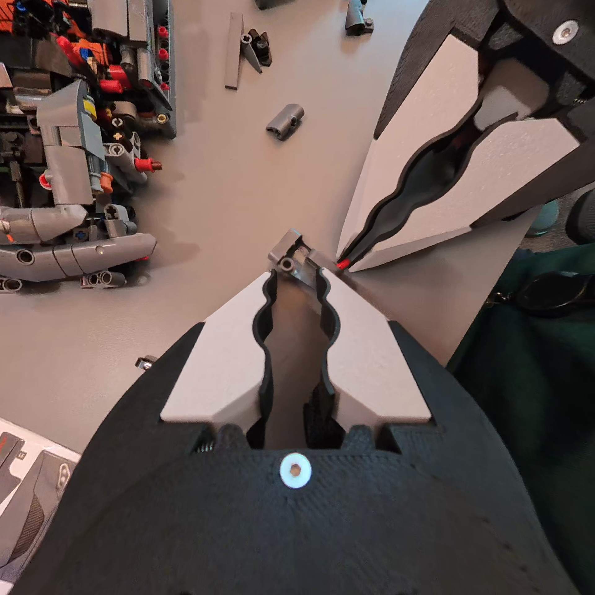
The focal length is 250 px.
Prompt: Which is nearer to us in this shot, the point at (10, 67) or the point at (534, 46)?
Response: The point at (534, 46).

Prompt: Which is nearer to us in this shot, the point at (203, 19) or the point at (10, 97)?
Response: The point at (10, 97).

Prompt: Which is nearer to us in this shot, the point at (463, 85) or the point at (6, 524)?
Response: The point at (463, 85).

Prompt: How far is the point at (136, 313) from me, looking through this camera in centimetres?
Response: Approximately 14.5 centimetres.

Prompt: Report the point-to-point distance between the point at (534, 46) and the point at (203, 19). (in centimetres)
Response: Approximately 20.2 centimetres.

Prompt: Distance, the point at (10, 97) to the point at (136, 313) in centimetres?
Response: Approximately 11.4 centimetres.

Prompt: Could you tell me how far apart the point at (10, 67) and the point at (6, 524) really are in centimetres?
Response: Approximately 21.7 centimetres.

